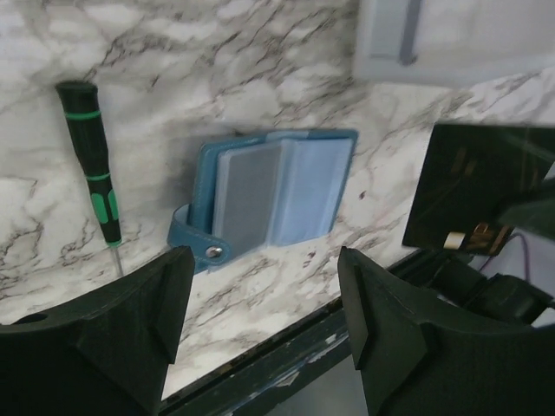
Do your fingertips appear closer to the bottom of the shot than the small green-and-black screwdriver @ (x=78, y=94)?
Yes.
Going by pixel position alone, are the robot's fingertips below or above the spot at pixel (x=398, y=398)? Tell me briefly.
In the image, the robot's fingertips are above the spot at pixel (x=398, y=398).
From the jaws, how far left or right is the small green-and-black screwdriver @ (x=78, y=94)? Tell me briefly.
8.9 cm left, approximately.
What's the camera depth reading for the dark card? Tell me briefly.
Somewhere near 16.0 cm.
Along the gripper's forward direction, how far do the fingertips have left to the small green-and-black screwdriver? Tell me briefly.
Still 6.3 cm.
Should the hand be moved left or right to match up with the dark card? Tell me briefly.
Right, I think.
